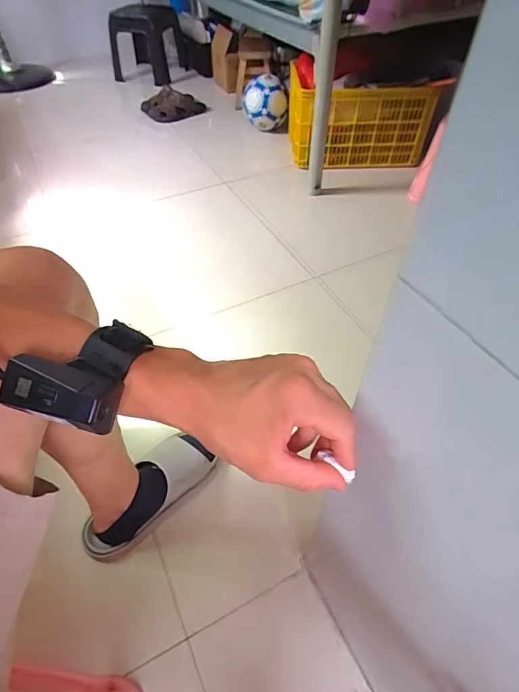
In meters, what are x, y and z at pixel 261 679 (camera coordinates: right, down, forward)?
(0.002, 0.455, 0.545)

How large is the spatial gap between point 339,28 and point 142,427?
3.704ft

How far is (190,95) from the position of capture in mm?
1965

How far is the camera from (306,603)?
1.971 ft

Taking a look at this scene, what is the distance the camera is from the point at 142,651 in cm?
55.7

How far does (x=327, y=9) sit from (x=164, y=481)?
116.4 centimetres

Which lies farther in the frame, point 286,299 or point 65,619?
point 286,299

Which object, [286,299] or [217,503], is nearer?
[217,503]

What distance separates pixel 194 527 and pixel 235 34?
1970mm

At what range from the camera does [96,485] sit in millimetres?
551

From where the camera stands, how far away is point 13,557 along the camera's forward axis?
0.341 metres

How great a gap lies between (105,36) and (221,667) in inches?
100.21

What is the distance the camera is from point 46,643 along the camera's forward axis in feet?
1.777

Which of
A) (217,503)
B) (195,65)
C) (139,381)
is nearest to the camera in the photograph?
(139,381)

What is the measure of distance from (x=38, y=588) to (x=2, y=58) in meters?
2.480

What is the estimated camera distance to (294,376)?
24.3 centimetres

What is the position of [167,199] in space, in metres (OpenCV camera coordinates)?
(-0.349, -0.554, 1.513)

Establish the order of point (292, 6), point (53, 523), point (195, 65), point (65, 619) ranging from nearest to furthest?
point (65, 619)
point (53, 523)
point (292, 6)
point (195, 65)

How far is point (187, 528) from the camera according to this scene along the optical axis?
68.0cm

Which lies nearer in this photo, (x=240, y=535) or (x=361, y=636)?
(x=361, y=636)

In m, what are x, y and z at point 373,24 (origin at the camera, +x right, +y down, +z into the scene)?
(0.294, -0.830, 1.032)

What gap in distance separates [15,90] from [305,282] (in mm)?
1922

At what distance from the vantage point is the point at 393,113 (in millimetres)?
1333
